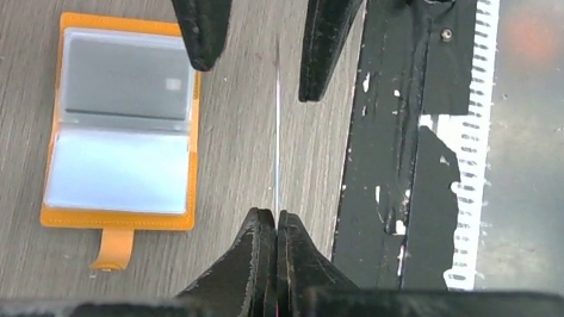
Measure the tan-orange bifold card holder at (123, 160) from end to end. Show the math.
Actual size ≈ 18.4 cm
Opposite edges: (112, 269), (137, 21)
Size in pixels = √((137 − 112)² + (269 − 21)²) = 249 px
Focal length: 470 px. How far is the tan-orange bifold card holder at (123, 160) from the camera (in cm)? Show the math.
Distance from the camera = focal length × actual size ÷ size in pixels = 470 × 18.4 ÷ 249 = 34.7 cm
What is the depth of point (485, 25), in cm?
42.7
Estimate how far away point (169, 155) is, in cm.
34.2
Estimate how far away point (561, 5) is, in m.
0.449
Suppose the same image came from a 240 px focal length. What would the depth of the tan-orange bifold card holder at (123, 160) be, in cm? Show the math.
Distance from the camera = focal length × actual size ÷ size in pixels = 240 × 18.4 ÷ 249 = 17.7 cm
